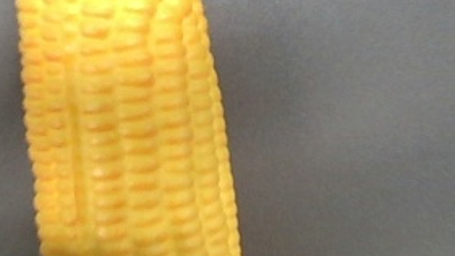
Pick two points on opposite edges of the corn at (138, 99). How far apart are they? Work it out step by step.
Real span ≈ 4.7 cm
Opposite edges: (25, 115), (219, 89)
Span in the image = √((219 − 25)² + (115 − 89)²) = 196 px
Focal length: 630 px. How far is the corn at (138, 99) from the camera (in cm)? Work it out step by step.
Distance from the camera = focal length × real span ÷ span in the image = 630 × 4.7 ÷ 196 = 15.1 cm
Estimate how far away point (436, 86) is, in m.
0.176
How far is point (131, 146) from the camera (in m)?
0.142
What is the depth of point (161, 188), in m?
0.144
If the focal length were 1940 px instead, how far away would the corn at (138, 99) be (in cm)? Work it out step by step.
Distance from the camera = focal length × real span ÷ span in the image = 1940 × 4.7 ÷ 196 = 46.5 cm
